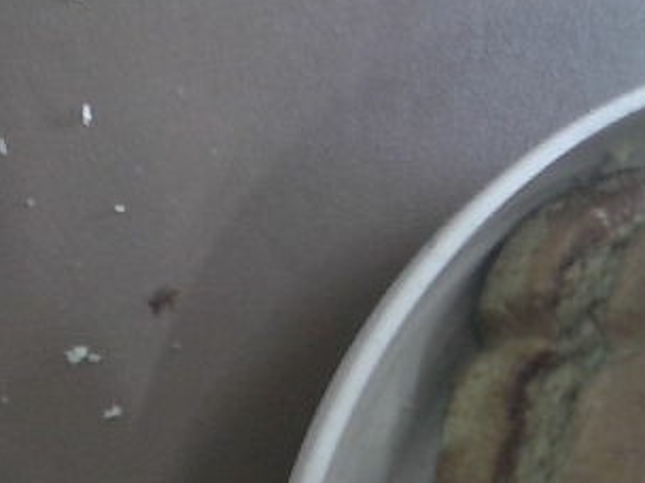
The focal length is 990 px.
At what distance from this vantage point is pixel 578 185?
18.0cm

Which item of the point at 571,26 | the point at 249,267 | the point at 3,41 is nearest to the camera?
the point at 3,41

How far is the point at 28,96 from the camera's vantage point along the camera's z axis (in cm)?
14.8

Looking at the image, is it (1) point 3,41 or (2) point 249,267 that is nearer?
(1) point 3,41

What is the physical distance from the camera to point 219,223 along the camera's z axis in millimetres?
164

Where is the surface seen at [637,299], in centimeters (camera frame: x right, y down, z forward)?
(4.6, 0.9, 15.2)

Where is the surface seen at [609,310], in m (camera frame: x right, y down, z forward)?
(0.043, 0.011, 0.156)

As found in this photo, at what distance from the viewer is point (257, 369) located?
169mm

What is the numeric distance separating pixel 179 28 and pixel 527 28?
0.225ft

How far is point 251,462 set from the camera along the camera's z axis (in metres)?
0.17

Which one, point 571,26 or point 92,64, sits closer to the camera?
point 92,64

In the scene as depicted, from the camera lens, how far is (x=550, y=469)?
0.16 meters

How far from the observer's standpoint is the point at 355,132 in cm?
17.5

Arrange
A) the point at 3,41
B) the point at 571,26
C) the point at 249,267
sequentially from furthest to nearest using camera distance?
the point at 571,26, the point at 249,267, the point at 3,41

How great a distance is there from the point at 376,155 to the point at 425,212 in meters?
0.01

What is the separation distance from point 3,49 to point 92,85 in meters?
0.01

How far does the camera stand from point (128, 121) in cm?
15.6

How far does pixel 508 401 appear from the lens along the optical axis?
0.17m

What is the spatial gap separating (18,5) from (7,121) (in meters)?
0.02

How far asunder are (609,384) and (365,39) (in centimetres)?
7.1

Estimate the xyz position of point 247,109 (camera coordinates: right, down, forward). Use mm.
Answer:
(-13, -22, 165)

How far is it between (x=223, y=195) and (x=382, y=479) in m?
0.06

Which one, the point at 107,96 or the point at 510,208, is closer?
the point at 107,96
